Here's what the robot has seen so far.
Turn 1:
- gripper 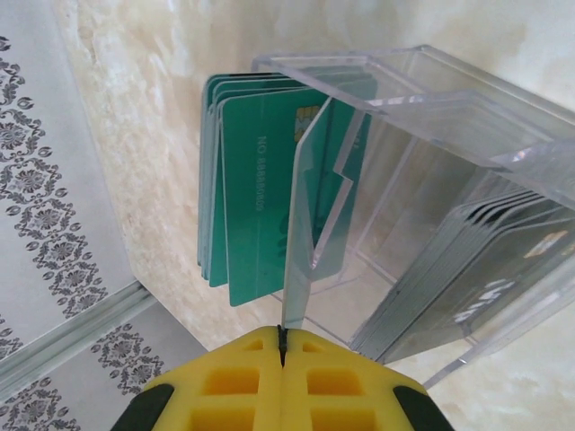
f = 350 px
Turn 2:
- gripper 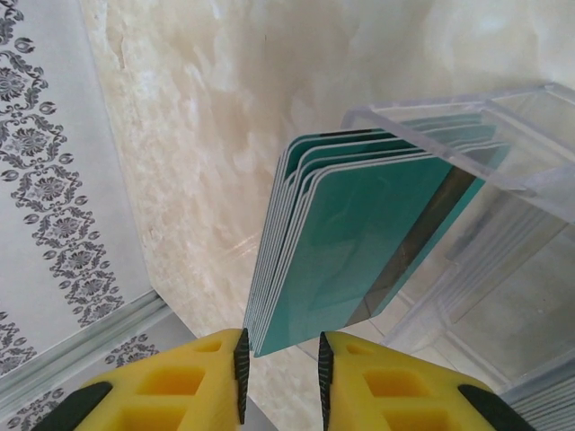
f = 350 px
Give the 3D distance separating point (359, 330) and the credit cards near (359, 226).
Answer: roughly 14.6 cm
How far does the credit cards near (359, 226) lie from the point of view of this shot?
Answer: roughly 8.4 cm
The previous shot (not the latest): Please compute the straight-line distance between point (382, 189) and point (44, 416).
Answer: roughly 57.7 cm
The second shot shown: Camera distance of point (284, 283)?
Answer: roughly 9.0 cm
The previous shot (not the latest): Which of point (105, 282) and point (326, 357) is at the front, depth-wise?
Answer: point (326, 357)
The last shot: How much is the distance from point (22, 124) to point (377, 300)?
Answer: roughly 38.5 cm
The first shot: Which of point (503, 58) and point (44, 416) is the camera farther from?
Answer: point (44, 416)
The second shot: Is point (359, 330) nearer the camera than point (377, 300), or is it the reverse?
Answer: point (377, 300)
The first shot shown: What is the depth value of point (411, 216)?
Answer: roughly 15.9 cm
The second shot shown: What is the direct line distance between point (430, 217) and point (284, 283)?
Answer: roughly 4.5 cm
